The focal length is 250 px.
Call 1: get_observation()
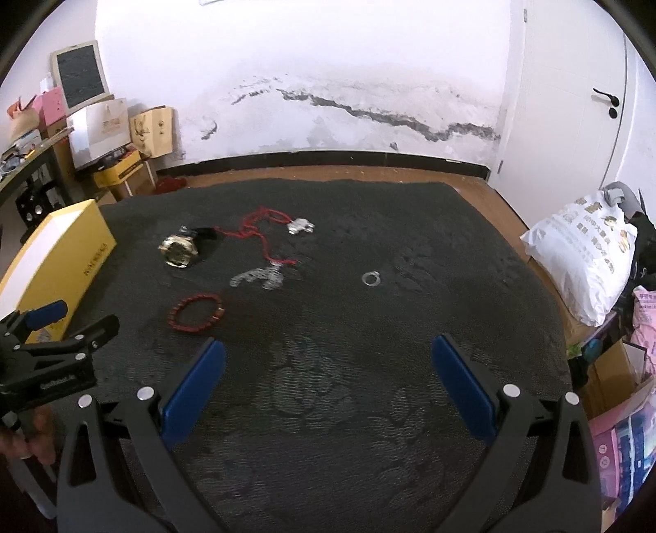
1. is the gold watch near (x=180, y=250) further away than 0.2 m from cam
yes
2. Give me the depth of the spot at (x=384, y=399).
0.203 m
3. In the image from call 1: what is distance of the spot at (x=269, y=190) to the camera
0.458 m
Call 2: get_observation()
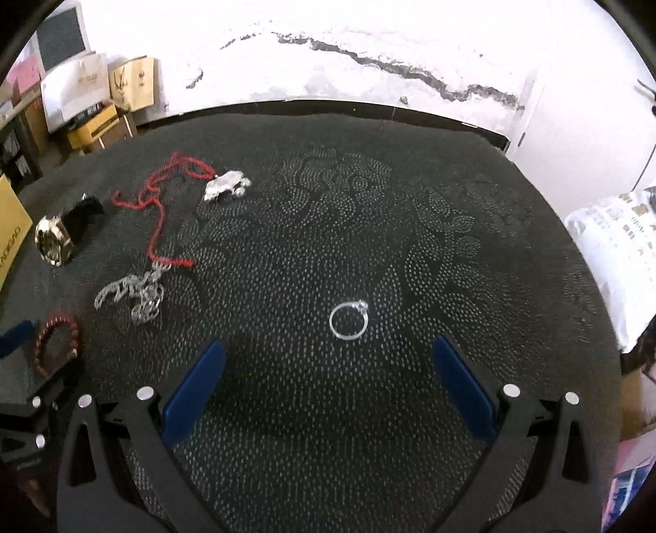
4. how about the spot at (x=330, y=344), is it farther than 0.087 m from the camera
yes
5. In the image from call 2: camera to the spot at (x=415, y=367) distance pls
0.111 m
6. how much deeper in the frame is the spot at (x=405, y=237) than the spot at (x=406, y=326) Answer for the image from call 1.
0.103 m
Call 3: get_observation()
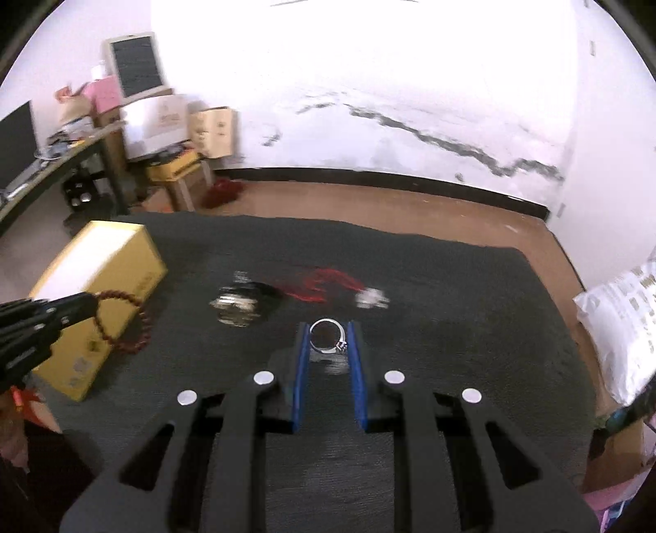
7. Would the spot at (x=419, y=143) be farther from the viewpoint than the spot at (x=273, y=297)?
yes
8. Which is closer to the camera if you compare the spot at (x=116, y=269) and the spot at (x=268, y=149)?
the spot at (x=116, y=269)
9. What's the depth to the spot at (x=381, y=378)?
0.079 m
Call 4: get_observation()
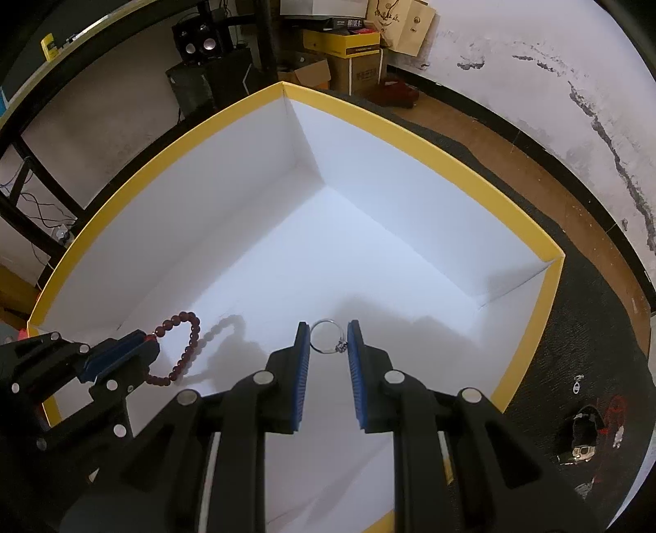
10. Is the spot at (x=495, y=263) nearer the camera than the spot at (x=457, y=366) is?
yes
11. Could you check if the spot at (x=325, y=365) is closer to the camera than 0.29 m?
yes
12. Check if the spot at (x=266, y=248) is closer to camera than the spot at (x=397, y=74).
yes
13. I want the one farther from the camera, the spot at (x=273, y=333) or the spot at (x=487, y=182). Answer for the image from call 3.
the spot at (x=487, y=182)
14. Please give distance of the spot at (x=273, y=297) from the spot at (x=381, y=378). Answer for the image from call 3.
0.293 m
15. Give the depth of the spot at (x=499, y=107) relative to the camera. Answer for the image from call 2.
1.057 m
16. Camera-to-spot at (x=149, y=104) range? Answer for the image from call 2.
0.978 m
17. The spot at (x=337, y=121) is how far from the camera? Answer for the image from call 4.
0.164 m
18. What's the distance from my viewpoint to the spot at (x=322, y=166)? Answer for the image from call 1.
1.572 m
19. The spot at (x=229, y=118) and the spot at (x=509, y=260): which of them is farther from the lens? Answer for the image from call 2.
the spot at (x=229, y=118)
